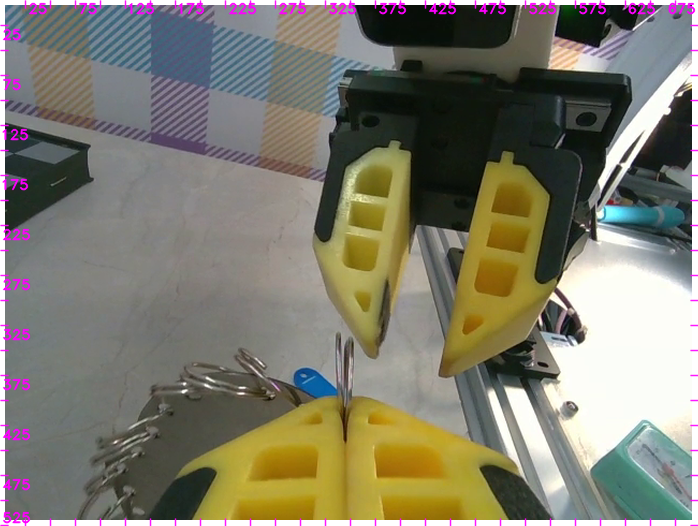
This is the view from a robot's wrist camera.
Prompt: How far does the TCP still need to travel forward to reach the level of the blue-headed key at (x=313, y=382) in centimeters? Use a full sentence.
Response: The along-axis distance from the fingertips to the blue-headed key at (x=313, y=382) works out to 17.4 cm.

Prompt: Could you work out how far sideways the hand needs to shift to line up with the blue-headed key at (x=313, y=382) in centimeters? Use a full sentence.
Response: I need to move sideways to line up with the blue-headed key at (x=313, y=382), and the move is 2.2 cm left.

